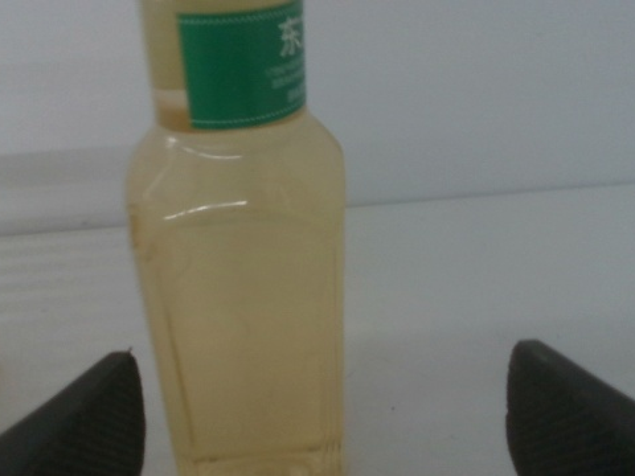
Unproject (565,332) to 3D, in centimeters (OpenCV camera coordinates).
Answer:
(12.4, 4.7, 30.4)

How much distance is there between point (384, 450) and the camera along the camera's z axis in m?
0.247

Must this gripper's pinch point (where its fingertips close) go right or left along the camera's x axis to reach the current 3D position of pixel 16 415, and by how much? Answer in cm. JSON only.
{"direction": "left", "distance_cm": 13.3}

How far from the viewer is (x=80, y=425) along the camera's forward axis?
9.1cm

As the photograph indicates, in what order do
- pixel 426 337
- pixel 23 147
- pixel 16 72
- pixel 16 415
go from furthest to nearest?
1. pixel 23 147
2. pixel 16 72
3. pixel 426 337
4. pixel 16 415

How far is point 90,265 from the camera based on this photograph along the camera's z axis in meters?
0.359

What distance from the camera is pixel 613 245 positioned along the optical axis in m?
0.372

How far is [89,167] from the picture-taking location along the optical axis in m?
0.371

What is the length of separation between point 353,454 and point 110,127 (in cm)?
23.7

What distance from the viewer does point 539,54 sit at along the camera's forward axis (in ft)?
1.211

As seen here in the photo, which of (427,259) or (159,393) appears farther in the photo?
(427,259)

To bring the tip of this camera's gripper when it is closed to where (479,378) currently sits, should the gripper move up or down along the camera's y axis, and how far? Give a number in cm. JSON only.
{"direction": "down", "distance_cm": 3.4}

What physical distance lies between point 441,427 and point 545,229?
0.597ft

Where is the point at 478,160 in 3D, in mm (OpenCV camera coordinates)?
(107, -52, 404)

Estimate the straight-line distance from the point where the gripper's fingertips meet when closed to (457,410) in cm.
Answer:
16.2

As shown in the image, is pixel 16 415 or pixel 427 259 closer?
pixel 16 415

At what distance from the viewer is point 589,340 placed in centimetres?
29.9

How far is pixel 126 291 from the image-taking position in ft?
1.105

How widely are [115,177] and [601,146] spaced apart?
0.321 m

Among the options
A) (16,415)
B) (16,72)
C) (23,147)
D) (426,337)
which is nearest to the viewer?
(16,415)

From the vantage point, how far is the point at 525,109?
0.388 meters

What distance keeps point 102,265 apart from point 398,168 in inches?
7.80

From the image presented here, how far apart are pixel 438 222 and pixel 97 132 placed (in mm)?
222

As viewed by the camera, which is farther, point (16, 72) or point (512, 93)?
point (512, 93)

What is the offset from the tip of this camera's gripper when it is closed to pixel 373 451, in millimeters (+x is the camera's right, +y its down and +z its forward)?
(22, 56, 127)

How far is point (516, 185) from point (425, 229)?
0.081 m

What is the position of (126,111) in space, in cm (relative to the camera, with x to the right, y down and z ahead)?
(-11.4, -7.5, 35.5)
